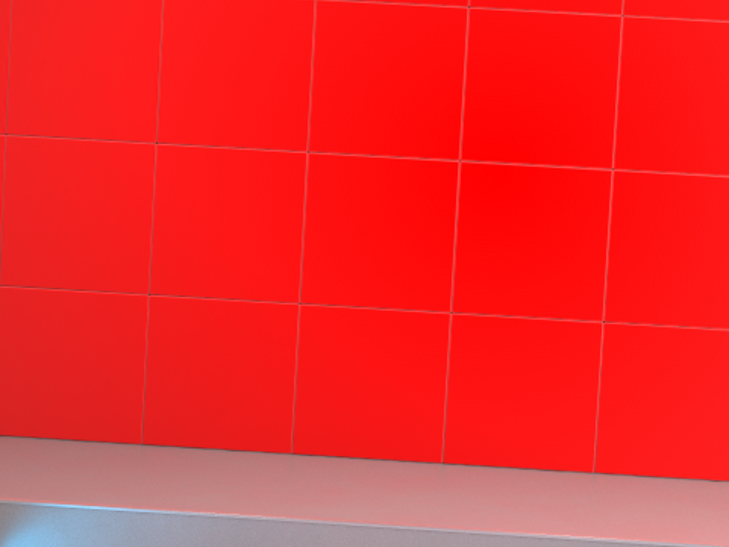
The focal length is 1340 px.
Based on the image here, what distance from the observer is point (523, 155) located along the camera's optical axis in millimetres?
4347

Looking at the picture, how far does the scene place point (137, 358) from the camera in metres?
4.52

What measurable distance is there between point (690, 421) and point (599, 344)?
39cm

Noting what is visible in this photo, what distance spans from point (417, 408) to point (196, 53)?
1371 mm

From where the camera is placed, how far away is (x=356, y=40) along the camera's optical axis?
4.37 metres

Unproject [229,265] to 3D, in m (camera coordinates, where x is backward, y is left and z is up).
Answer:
(-4.47, 0.44, 0.03)

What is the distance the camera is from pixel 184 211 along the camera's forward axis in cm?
447

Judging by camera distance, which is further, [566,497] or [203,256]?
[203,256]

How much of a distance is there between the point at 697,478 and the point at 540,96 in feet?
4.44

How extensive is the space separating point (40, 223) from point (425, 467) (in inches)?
59.1

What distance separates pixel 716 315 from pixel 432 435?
1009mm

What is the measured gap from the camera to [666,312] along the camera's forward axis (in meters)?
4.34

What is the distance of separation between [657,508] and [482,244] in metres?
1.01

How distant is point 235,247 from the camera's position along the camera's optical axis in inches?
176

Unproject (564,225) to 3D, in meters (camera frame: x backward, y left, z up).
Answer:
(-4.35, -0.65, 0.16)

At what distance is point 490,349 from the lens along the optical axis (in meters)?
4.40

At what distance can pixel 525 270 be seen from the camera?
4.37 m

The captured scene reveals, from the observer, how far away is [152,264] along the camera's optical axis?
450 centimetres

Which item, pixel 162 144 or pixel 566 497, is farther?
pixel 162 144

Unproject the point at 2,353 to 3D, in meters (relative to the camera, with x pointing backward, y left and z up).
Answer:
(-4.57, 1.20, -0.26)
